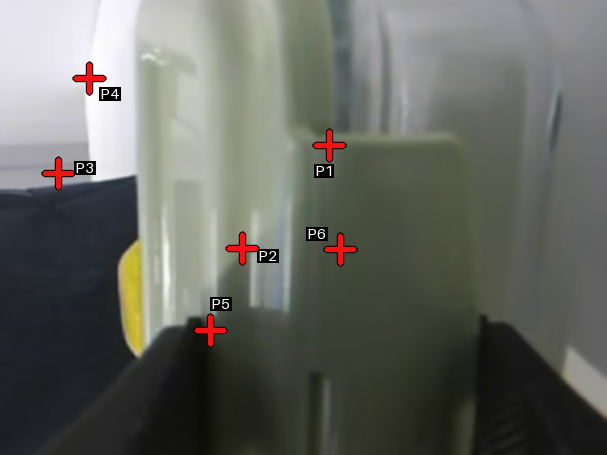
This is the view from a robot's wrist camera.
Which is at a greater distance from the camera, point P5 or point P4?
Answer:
point P4
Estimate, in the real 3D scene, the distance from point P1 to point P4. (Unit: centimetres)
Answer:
91.9
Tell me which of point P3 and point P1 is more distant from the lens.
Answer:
point P3
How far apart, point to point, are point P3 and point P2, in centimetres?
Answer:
131.6
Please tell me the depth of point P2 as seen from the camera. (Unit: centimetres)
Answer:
10.6
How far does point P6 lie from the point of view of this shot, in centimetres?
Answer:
9.5
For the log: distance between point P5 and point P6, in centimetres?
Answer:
2.9
